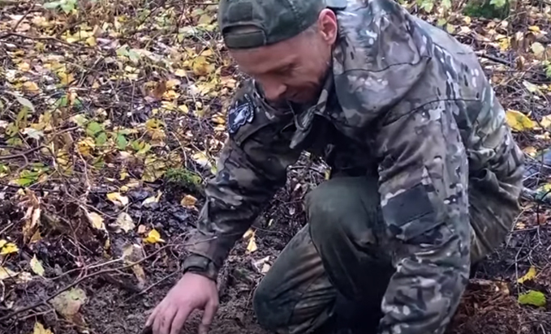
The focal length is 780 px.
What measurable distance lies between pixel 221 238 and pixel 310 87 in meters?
0.65

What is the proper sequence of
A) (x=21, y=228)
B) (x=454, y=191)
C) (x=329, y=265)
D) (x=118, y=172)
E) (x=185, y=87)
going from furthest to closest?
1. (x=185, y=87)
2. (x=118, y=172)
3. (x=21, y=228)
4. (x=329, y=265)
5. (x=454, y=191)

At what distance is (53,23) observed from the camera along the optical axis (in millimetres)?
4706

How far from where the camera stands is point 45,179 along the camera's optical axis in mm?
3085

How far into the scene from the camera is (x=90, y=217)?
2964 mm

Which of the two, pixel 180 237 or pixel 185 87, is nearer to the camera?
pixel 180 237

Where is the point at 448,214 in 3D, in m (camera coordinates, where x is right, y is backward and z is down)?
(0.43, -1.93, 0.12)

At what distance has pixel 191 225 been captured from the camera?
320 centimetres

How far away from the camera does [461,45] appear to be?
8.01 ft

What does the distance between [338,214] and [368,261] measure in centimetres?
18

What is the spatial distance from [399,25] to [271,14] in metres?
0.42

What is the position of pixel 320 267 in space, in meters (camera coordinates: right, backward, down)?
(0.15, -2.67, 0.35)

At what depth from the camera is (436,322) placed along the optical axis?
191 cm

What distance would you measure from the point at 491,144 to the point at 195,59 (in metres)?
2.44

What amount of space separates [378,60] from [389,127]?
181 mm

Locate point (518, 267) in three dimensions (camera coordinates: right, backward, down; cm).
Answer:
(94, -303, 39)

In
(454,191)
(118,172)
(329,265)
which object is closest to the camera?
(454,191)

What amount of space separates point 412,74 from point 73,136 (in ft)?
6.57

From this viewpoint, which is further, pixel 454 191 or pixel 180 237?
pixel 180 237

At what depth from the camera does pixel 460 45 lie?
2.42 metres

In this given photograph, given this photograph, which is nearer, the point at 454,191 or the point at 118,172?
the point at 454,191

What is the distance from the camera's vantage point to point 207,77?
4383mm

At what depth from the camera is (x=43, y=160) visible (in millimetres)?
3218
